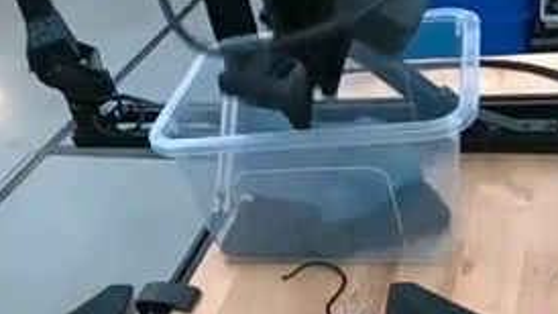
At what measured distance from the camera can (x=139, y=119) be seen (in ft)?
2.832

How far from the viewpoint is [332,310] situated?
548 millimetres

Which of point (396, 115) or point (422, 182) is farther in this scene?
point (396, 115)

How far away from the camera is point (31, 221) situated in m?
2.353

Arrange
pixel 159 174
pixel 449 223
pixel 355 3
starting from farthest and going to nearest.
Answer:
pixel 159 174, pixel 449 223, pixel 355 3

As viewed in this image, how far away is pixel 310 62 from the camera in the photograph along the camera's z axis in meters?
0.464

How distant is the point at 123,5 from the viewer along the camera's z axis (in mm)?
3869

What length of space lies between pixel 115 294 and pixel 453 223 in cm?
47.0

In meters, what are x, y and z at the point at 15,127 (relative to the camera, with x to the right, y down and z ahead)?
(-1.265, -0.144, 3.045)

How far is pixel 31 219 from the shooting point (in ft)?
7.764

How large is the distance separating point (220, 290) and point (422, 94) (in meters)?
0.253

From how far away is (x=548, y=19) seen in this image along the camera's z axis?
227.3cm

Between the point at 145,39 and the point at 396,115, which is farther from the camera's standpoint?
the point at 145,39

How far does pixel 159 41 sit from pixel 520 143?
2927mm

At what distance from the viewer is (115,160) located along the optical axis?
2596 mm

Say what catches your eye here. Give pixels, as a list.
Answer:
- clear bin (357, 133)

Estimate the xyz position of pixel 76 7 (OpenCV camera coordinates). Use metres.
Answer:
(-1.267, -0.932, 4.045)
